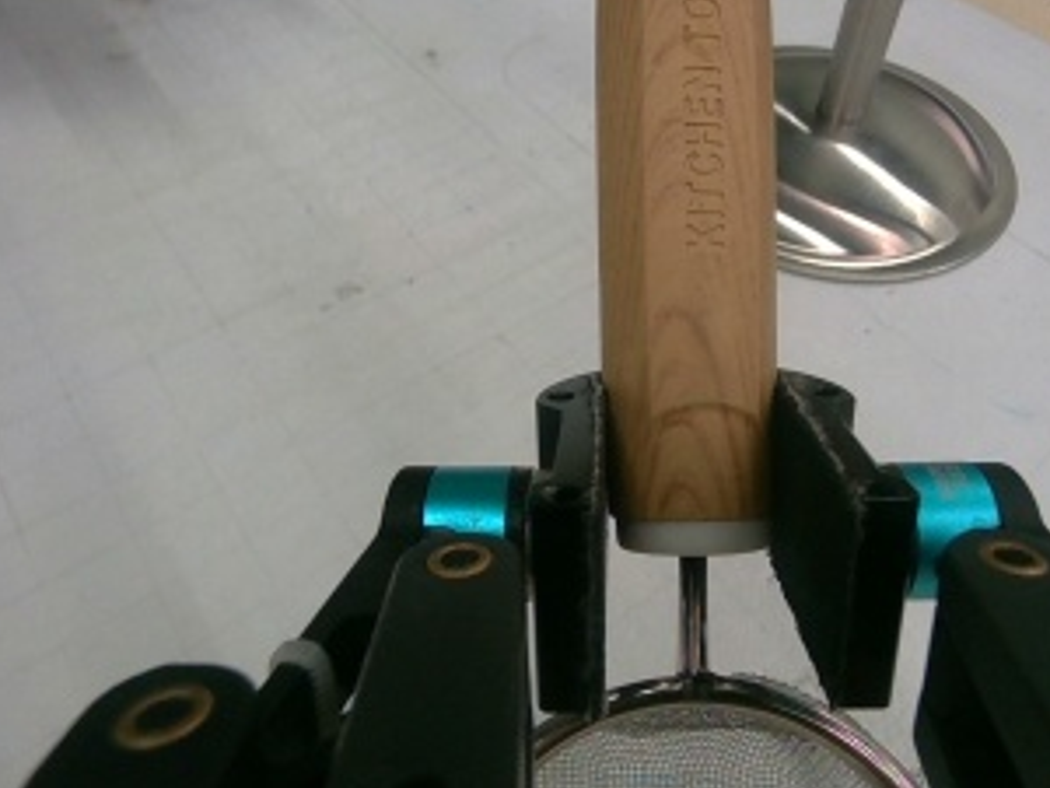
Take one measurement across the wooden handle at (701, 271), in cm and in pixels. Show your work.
Actual size ≈ 2.2 cm
Edge pixels: (600, 271), (771, 271)
Size in the image = 771 − 600 = 171 px
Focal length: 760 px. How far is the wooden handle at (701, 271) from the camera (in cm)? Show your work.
Depth = focal length × actual size ÷ size in the image = 760 × 2.2 ÷ 171 = 9.8 cm
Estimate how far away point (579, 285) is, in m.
0.26
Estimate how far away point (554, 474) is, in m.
0.08
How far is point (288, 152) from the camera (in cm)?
29.9
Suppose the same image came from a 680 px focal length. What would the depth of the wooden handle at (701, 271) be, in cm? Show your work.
Depth = focal length × actual size ÷ size in the image = 680 × 2.2 ÷ 171 = 8.7 cm
